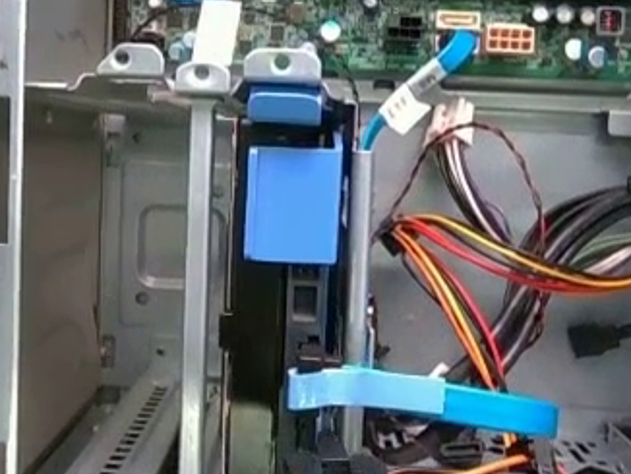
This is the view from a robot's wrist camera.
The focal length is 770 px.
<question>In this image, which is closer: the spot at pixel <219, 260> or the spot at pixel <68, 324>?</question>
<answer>The spot at pixel <219, 260>.</answer>
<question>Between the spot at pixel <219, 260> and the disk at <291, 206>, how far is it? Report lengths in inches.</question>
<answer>0.9 inches.</answer>
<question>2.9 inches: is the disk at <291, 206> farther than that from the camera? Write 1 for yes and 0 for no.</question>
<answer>1</answer>
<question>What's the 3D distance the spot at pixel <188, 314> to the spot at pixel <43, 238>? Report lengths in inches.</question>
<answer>3.6 inches.</answer>
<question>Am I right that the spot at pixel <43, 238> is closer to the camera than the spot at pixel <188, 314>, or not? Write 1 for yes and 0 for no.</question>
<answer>0</answer>
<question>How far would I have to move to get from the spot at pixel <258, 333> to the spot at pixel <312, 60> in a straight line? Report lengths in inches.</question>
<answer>2.5 inches.</answer>
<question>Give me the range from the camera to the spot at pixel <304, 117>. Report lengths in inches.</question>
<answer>6.5 inches.</answer>
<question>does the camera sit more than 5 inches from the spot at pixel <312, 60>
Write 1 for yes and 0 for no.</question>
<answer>1</answer>
